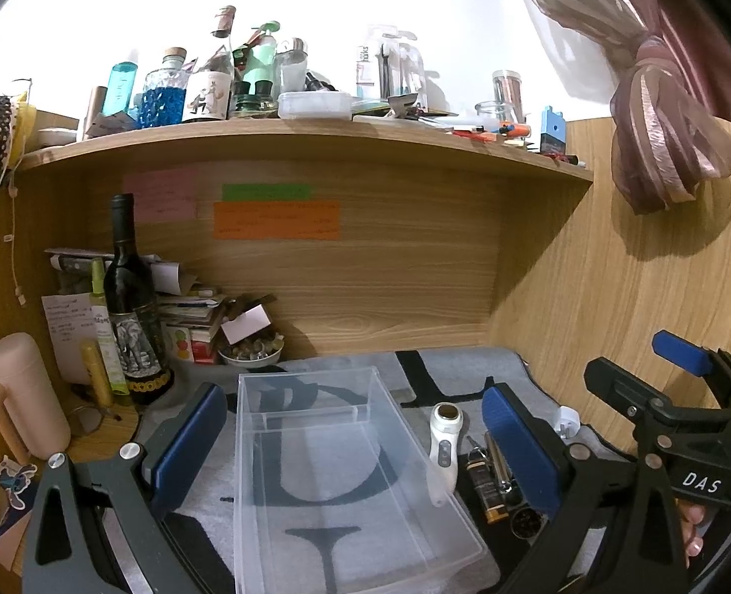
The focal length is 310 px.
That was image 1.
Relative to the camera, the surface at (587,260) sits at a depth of 13.7 in.
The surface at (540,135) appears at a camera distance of 13.9 in.
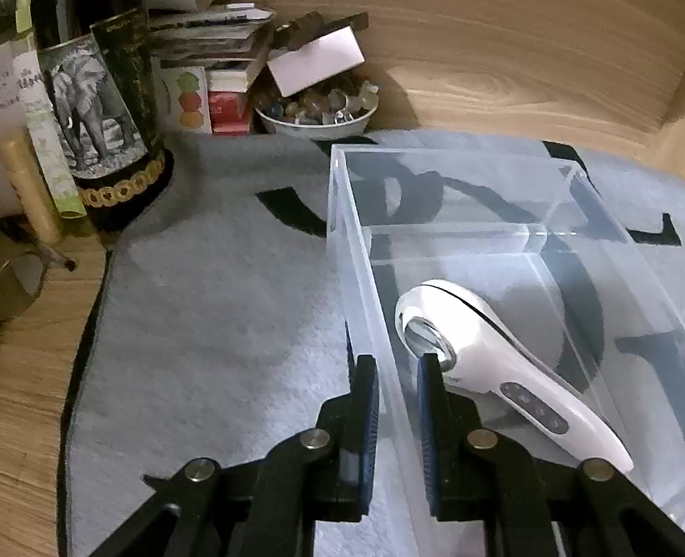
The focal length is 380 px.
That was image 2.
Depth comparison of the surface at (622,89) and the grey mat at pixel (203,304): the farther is the surface at (622,89).
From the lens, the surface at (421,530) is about 3.2 in away.
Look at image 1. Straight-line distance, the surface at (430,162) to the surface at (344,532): 18.0 in.
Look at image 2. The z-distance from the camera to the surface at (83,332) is 7.9 in.
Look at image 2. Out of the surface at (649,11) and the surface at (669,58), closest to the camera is the surface at (649,11).
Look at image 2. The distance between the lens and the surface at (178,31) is 7.6 in.
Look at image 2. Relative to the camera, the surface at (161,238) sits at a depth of 8.9 in.
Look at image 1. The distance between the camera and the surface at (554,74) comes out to 14.9 in.
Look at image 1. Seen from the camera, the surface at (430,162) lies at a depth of 15.9 in.
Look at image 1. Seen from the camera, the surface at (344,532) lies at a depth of 8.5 in.
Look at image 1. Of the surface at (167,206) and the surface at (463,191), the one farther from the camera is the surface at (463,191).
